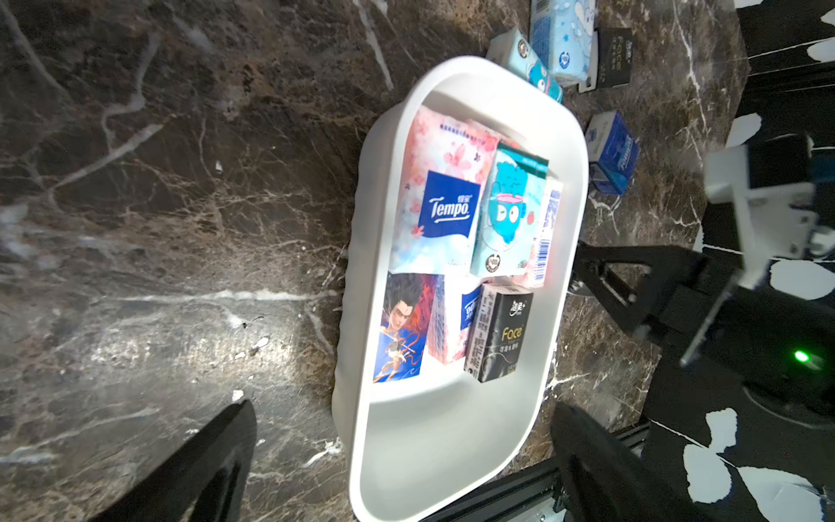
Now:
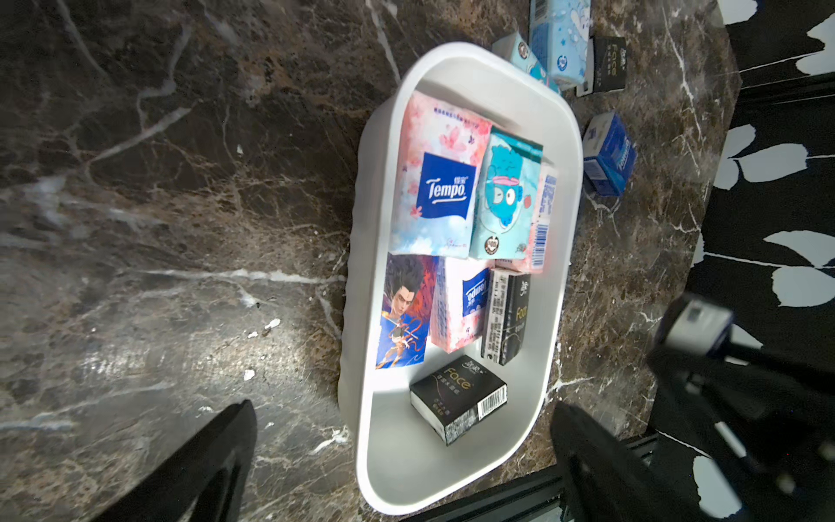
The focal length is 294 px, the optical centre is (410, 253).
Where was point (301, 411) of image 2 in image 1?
[292, 427]
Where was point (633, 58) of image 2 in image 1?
[639, 49]
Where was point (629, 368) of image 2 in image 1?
[624, 362]
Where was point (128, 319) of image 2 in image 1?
[106, 348]
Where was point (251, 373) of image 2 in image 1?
[239, 394]
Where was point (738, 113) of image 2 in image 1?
[745, 101]
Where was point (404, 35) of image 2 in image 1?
[396, 34]
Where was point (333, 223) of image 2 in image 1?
[322, 238]
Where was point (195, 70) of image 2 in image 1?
[166, 82]
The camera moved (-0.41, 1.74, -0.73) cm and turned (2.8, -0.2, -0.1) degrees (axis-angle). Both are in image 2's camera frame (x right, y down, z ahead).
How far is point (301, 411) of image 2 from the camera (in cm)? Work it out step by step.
Match in image 1: (292, 427)
Lens distortion: small, but non-square pixels can throw off triangulation
Depth ≈ 19.3 cm
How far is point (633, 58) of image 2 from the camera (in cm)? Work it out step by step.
Match in image 1: (639, 49)
Lens distortion: small, but non-square pixels can throw off triangulation
Depth ≈ 35.3 cm
